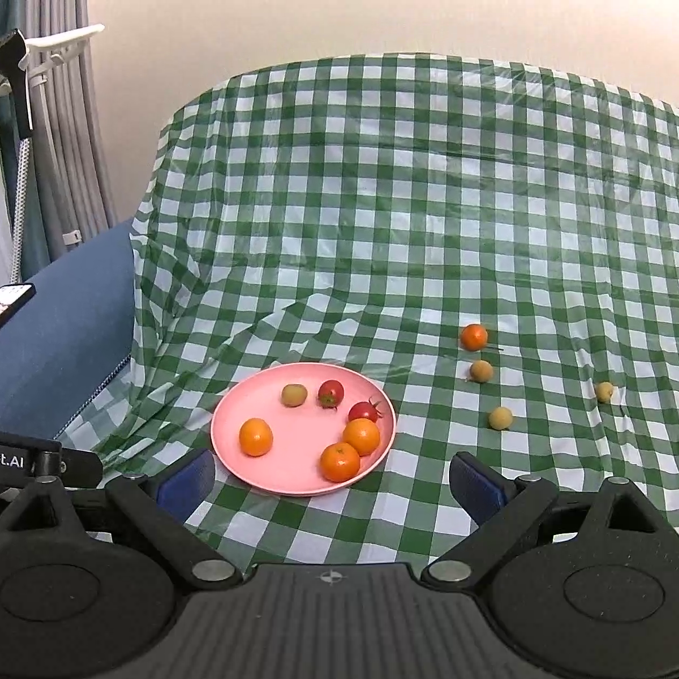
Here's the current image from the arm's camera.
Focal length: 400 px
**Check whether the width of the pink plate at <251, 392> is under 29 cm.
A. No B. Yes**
B.

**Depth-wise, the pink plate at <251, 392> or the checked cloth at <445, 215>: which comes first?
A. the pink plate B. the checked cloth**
A.

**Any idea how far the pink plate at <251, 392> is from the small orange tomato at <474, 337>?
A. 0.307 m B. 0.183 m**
A.

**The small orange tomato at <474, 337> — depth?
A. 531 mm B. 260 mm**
A.

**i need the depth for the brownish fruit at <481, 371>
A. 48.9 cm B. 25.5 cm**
A.

